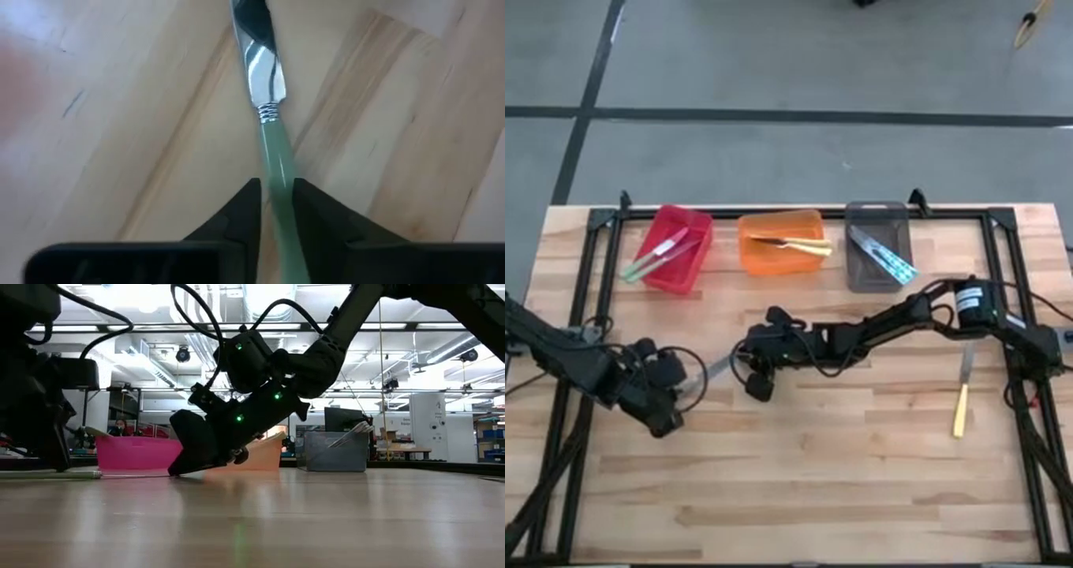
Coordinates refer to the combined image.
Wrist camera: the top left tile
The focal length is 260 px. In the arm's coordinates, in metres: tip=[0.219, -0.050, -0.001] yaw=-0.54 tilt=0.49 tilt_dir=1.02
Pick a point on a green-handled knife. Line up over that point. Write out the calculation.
Green-handled knife: pixel (269, 118)
Where the gripper would land: (276, 188)
Offset right in the image: about -0.003 m
Offset up in the image: about 0.033 m
Image right, in the arm's axes = (cos(yaw), sin(yaw)) = (cos(-0.54), sin(-0.54)) = (0.858, -0.514)
Image up, in the arm's axes = (-sin(yaw), cos(yaw)) = (0.514, 0.858)
Move = offset right * image right + offset up * image up = -0.003 * (0.858, -0.514) + 0.033 * (0.514, 0.858) = (0.014, 0.030) m
Target = tip + move = (0.219, -0.050) + (0.014, 0.030) = (0.233, -0.020) m
Length of the move = sqrt(0.014^2 + 0.030^2) = 0.033 m
Lined up before the move (within 0.02 m)? 0.033 >= 0.02, so no
